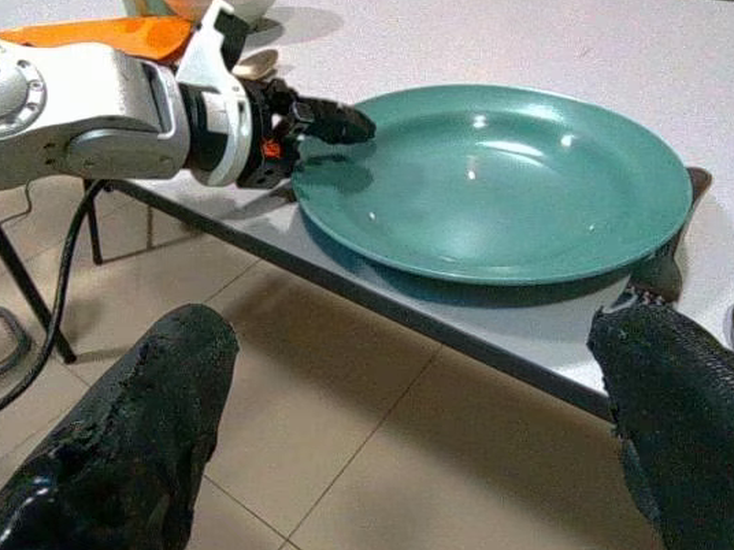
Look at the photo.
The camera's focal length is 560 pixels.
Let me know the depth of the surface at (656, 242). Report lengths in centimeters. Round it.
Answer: 27
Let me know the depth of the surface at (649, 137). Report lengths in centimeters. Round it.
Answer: 35
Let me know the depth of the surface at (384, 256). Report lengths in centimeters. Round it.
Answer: 29
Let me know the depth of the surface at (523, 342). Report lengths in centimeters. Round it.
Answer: 27
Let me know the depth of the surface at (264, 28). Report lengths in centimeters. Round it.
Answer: 65
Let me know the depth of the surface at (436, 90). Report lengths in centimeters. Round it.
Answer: 41
